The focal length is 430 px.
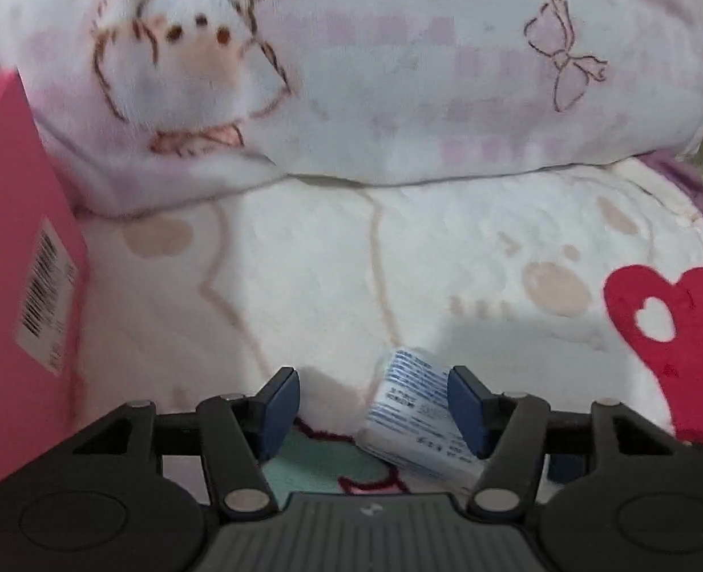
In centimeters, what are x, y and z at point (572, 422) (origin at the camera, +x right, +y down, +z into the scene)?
(5.5, 3.5, 9.3)

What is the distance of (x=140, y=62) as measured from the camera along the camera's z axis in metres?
0.147

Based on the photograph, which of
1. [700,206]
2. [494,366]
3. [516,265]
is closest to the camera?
[494,366]

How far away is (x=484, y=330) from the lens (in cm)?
19.6

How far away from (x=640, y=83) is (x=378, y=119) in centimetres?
19.6

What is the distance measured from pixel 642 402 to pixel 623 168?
0.658 feet

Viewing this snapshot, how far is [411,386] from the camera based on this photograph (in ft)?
0.524

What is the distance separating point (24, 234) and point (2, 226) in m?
0.015

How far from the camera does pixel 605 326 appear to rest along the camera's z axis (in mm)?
210

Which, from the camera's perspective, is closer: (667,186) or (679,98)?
(679,98)

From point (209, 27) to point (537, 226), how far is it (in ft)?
0.678

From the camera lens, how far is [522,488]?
61 millimetres

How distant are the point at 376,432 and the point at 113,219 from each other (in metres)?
0.159

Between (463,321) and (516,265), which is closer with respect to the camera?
(463,321)

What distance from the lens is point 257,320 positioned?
179mm

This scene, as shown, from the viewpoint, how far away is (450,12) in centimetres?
17.9

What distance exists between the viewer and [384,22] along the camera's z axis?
0.577ft

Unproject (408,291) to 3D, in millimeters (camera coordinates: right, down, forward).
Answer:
(27, 3, 199)

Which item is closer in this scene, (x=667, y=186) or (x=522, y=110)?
(x=522, y=110)

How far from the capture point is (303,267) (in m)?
0.195

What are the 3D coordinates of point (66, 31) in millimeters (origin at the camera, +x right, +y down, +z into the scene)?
(-124, -107, 128)

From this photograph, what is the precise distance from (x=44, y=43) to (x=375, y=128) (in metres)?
0.169

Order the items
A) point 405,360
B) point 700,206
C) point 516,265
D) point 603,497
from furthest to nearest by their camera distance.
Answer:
point 700,206 → point 516,265 → point 405,360 → point 603,497
